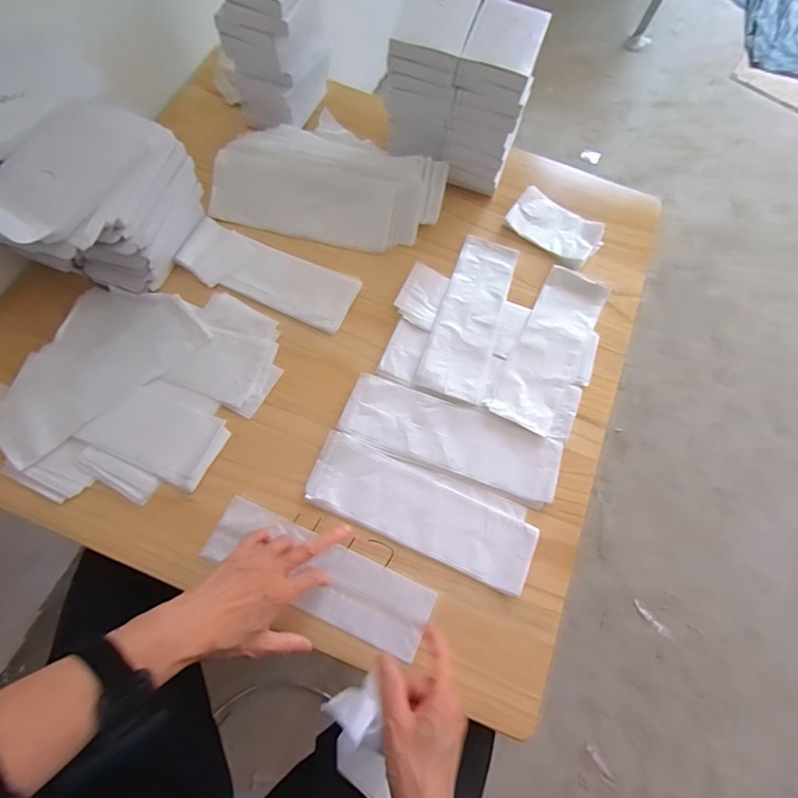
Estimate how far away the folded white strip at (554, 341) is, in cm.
59.5
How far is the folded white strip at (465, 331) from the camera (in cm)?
60.5
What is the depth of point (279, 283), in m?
0.601
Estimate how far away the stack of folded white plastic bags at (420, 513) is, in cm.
51.8
